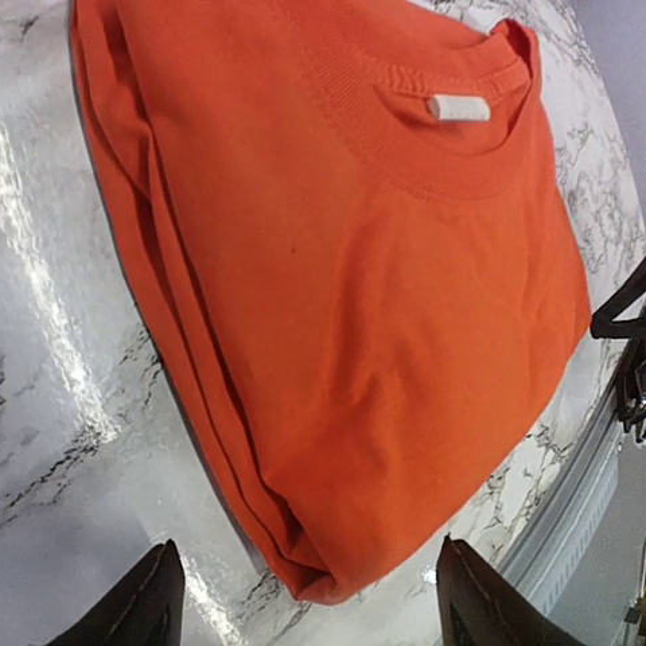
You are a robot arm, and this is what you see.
**Question:** Shifting the gripper to the camera's right: is that moving closer to the tiny white tag located at 446,106?
**Answer:** yes

**Question:** If I draw an arrow from the tiny white tag located at 446,106 to the gripper, does it point right or left?
**Answer:** left

